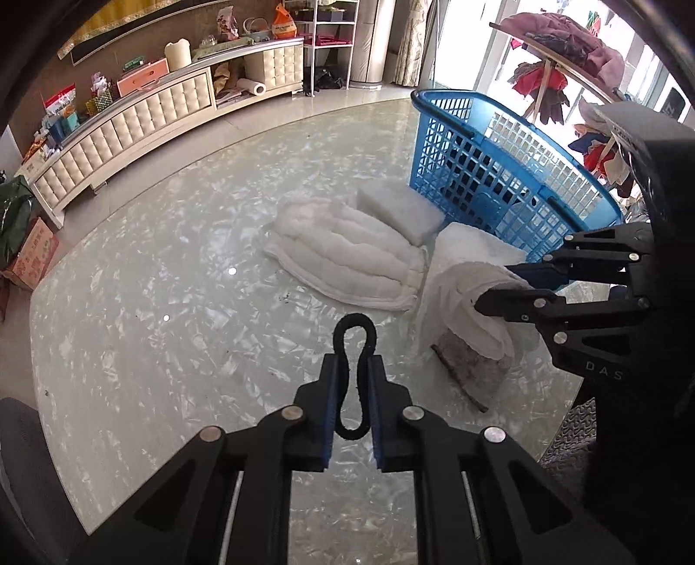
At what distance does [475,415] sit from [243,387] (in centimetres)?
19.7

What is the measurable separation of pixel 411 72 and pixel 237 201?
1.992 m

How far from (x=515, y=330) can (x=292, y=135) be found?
39.6 cm

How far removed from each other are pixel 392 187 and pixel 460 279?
0.179m

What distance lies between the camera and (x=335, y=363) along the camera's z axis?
10.7cm

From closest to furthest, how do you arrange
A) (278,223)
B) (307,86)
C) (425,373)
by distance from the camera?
(425,373), (278,223), (307,86)

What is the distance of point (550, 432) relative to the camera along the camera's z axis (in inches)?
7.41

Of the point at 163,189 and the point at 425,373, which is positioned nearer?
the point at 425,373

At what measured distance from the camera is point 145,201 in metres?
0.275

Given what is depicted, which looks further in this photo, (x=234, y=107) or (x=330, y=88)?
(x=330, y=88)

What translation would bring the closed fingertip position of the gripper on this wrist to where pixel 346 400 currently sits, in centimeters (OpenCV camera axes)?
(-0.3, 5.0, 6.6)

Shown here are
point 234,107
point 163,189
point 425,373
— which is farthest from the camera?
point 234,107

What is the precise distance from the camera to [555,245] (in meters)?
0.176

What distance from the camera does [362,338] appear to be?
22.1cm

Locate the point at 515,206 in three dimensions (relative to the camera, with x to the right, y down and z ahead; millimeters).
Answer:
(142, -74, 189)

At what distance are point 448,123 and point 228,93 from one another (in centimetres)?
156.7

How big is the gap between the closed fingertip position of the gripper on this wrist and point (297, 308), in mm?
110

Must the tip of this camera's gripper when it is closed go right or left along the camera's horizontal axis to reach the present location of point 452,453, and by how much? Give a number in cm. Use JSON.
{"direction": "right", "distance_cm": 2.7}

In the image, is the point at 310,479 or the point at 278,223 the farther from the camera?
the point at 278,223

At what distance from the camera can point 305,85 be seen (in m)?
1.289

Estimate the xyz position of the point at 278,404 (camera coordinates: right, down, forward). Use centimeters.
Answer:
(-5.7, 8.7, 18.8)

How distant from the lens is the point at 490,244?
0.184 metres

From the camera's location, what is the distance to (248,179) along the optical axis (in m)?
0.302

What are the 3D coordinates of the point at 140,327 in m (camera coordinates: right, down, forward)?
(-0.205, 0.035, 0.198)

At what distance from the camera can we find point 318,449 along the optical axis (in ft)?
0.213

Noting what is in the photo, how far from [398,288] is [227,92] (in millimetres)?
1631

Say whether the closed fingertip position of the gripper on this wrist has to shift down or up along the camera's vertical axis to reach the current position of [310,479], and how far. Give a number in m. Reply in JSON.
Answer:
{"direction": "down", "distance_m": 0.106}
